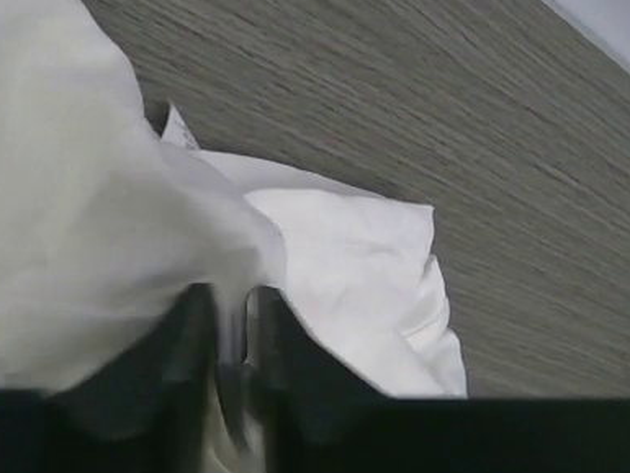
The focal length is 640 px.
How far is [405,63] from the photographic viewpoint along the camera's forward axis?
21.5cm

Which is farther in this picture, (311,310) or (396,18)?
(396,18)

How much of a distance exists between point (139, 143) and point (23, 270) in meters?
0.038

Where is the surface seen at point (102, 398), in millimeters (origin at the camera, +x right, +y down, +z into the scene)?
(-27, 20, 78)

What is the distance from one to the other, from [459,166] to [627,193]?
0.104 meters

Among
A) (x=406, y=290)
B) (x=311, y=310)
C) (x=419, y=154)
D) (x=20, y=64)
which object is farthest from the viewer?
(x=419, y=154)

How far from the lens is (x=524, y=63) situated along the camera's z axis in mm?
250

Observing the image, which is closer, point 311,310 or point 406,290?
point 311,310

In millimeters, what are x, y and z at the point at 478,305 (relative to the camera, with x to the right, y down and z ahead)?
(59, 25, 242)

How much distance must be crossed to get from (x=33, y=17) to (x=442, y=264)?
155mm

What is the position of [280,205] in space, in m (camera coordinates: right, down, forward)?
(-0.010, -0.008, 0.173)

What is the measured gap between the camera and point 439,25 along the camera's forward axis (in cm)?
22.3

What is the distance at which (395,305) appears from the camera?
19.8cm

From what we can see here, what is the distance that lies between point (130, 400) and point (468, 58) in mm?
191

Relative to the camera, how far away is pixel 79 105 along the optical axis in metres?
0.135

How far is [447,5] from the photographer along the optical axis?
0.225 m

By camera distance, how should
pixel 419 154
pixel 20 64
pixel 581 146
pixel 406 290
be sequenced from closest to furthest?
pixel 20 64
pixel 406 290
pixel 419 154
pixel 581 146

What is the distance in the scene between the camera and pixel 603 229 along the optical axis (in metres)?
0.283

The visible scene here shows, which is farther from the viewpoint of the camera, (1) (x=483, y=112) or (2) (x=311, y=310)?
(1) (x=483, y=112)

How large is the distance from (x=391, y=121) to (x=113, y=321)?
0.118 metres

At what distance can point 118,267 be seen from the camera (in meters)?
0.137

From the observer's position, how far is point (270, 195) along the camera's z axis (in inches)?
6.75

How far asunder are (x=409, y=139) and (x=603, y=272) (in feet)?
0.399
